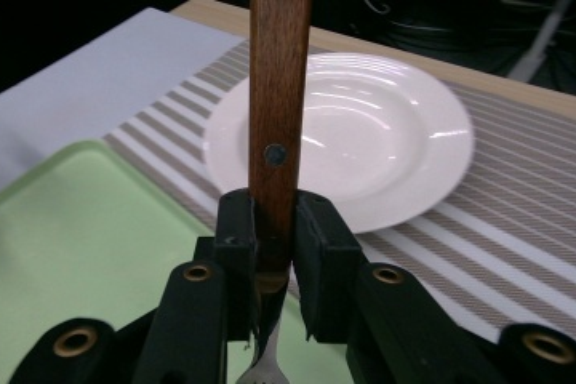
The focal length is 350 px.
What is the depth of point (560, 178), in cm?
25.9
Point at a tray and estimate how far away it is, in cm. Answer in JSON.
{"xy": [64, 252], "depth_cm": 29.6}
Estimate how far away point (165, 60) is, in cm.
46.5
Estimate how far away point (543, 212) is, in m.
0.246
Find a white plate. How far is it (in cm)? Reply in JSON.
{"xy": [388, 132], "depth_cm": 30.3}
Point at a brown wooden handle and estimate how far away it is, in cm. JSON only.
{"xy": [279, 16], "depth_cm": 7.7}
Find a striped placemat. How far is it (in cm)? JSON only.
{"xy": [487, 248], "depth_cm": 23.6}
